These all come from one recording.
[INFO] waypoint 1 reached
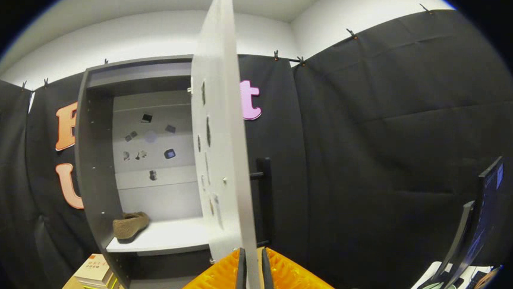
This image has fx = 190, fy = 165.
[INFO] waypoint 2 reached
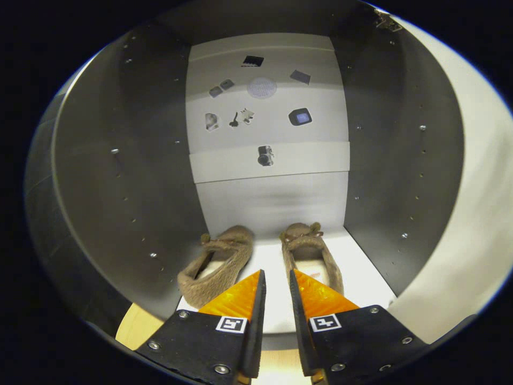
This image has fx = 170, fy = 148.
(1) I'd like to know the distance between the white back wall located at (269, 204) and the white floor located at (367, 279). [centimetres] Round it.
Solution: Between the white back wall located at (269, 204) and the white floor located at (367, 279), the distance is 27 cm.
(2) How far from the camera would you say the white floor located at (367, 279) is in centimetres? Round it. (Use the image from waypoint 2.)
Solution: Seen from the camera, the white floor located at (367, 279) lies at a depth of 23 cm.
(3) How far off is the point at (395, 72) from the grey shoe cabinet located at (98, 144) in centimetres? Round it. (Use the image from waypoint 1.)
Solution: The estimated distance from the point at (395, 72) to the grey shoe cabinet located at (98, 144) is 125 cm.
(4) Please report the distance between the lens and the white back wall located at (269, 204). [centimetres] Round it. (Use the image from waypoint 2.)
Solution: By my estimate, the white back wall located at (269, 204) is 39 cm from the camera.
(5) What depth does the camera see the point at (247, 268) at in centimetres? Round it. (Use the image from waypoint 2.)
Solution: The distance from the camera to the point at (247, 268) is 31 cm.
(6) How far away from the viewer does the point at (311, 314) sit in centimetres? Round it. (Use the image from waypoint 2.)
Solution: Seen from the camera, the point at (311, 314) lies at a depth of 7 cm.
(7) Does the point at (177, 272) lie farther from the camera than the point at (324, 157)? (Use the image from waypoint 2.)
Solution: no
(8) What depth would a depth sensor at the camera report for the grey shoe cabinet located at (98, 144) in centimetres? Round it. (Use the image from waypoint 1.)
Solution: Measured from the camera, the grey shoe cabinet located at (98, 144) is 48 cm away.
